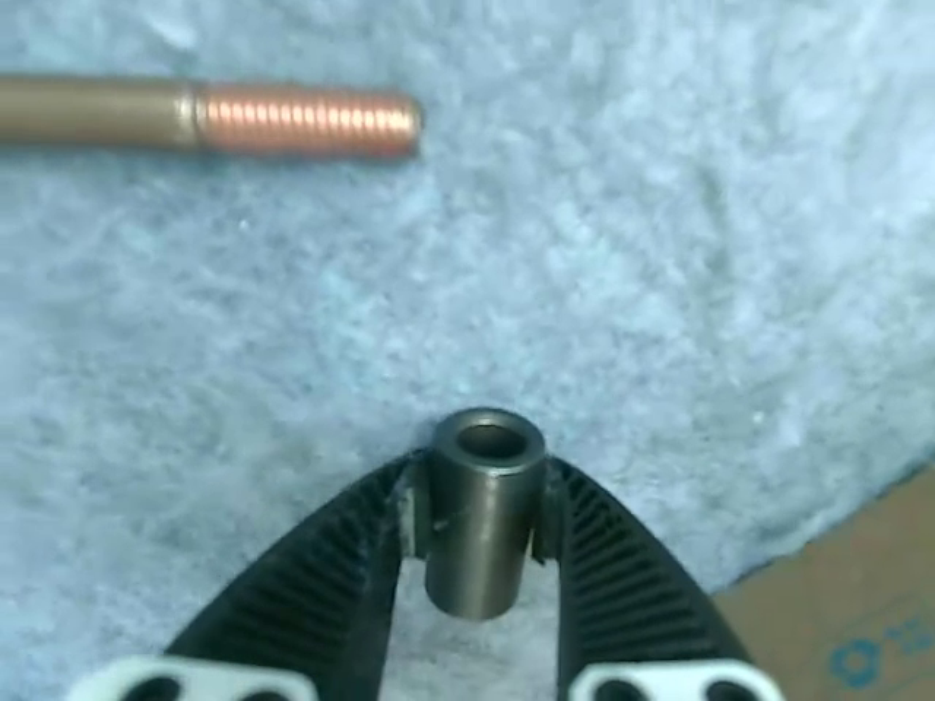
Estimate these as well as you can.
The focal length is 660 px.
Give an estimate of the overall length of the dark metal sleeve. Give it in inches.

1.5

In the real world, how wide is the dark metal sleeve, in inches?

0.7

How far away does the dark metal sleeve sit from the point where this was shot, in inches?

4.1

